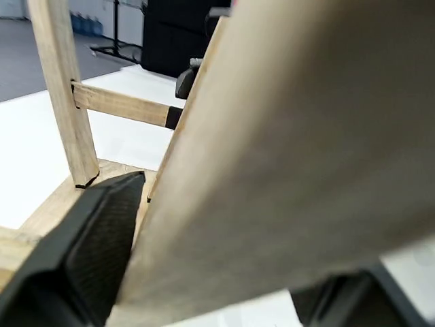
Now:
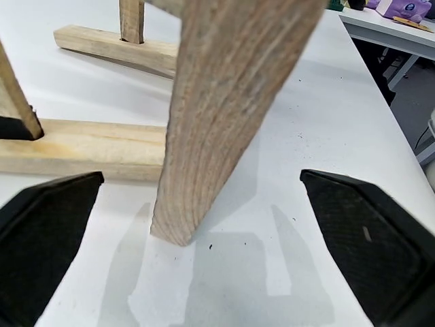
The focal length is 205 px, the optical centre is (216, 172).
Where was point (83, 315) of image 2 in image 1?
out of view
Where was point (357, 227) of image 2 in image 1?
on the gripper
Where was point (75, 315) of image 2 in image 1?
out of view
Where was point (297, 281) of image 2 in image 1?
out of view
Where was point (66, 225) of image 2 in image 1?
on the gripper
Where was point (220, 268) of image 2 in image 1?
out of view
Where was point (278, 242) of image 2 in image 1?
out of view
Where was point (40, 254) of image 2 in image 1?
on the gripper
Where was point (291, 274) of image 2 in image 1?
out of view
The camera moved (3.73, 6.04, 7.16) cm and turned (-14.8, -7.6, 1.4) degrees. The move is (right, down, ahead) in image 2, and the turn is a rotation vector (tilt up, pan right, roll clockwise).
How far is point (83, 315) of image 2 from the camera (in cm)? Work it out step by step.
Same point in image 1: out of view, so can't triangulate
Estimated depth: about 9.8 cm
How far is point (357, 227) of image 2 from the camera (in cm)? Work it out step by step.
Same point in image 1: it moves with the camera, so can't triangulate
Estimated depth: about 6.5 cm
